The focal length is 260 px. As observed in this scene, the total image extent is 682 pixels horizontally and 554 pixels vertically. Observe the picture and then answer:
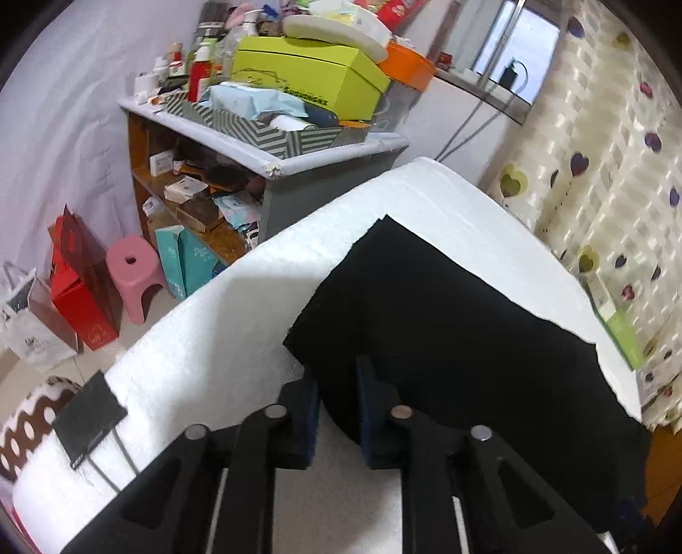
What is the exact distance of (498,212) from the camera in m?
0.397

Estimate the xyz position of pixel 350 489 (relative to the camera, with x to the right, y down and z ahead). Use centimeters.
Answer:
(0.6, 8.7, 9.3)

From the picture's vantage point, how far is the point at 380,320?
0.148 meters

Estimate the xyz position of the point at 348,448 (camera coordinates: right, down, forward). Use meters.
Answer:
(0.005, 0.071, 0.106)

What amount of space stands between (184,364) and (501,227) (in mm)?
439

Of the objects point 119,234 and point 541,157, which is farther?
point 119,234

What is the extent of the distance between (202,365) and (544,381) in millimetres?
239

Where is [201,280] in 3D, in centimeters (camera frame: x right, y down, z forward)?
(-40.8, -3.9, 71.9)

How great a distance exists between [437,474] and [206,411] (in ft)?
0.314

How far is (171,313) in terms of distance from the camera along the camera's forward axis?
0.399 ft

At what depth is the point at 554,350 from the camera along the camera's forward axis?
0.179 m

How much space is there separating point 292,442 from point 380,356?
76 mm

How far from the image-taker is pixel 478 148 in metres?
0.507

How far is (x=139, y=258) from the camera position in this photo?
0.722m

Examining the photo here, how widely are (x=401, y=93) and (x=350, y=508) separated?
653 mm

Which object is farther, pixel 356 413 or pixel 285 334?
pixel 285 334

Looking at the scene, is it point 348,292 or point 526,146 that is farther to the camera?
point 526,146

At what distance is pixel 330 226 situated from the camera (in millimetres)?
201

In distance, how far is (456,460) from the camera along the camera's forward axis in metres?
0.061

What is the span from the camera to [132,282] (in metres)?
0.662

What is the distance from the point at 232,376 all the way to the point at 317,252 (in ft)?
0.330

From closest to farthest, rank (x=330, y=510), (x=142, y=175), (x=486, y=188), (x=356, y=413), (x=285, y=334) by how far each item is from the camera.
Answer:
(x=330, y=510) → (x=356, y=413) → (x=285, y=334) → (x=486, y=188) → (x=142, y=175)

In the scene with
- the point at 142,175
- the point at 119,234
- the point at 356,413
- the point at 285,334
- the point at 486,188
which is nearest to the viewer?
the point at 356,413
